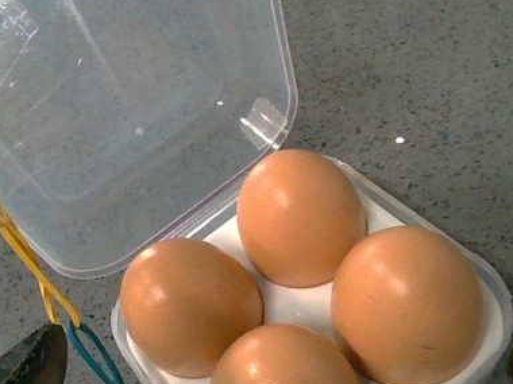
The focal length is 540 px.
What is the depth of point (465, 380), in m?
0.151
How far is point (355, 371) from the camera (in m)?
0.162
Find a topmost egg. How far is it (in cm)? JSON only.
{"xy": [303, 218], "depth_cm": 18.2}
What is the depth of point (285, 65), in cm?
19.7
